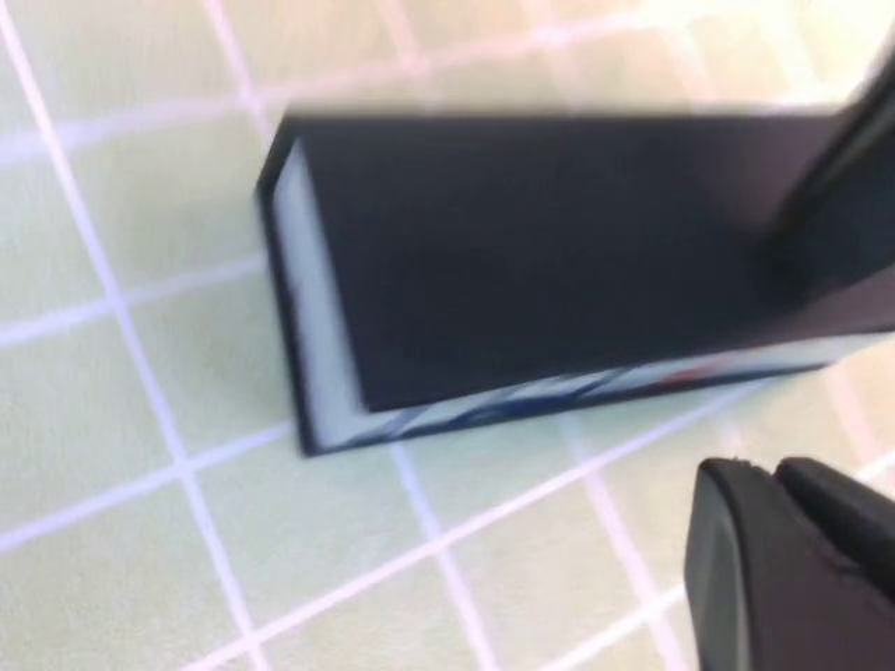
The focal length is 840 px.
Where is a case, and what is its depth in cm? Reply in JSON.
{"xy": [560, 252], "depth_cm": 17.9}
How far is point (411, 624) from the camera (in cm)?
19.3
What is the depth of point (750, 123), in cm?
21.0
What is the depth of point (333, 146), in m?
0.17
